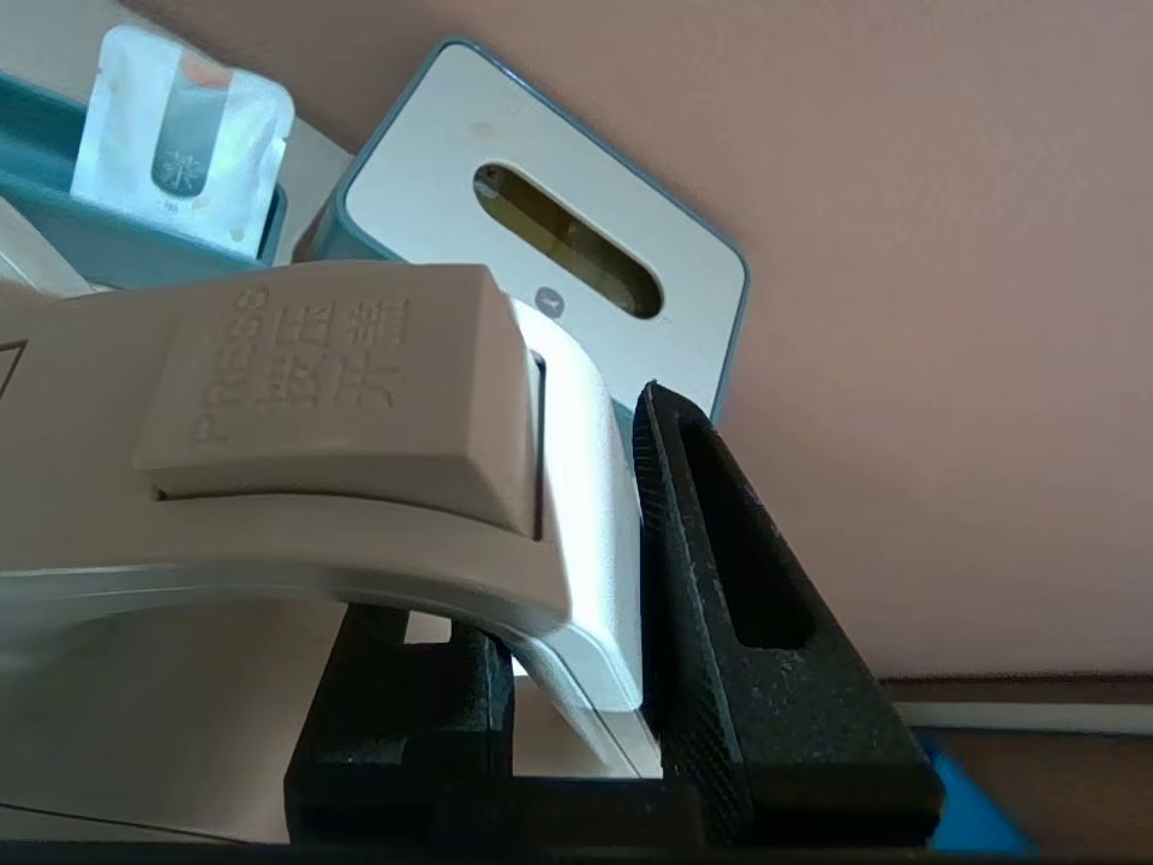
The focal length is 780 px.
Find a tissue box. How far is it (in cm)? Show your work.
Position in the image: (483, 182)
Edge pixels: (371, 139), (737, 329)
Size in the image = √((737 - 371)² + (329 - 139)²) = 412 px
Actual size ≈ 16.5 cm
Depth = focal length × actual size / size in the image = 780 × 16.5 / 412 = 31.2 cm
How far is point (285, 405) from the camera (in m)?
0.073
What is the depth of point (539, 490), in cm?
7.9
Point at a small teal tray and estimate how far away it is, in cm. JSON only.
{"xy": [18, 121], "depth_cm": 28.0}
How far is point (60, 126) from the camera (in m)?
0.283
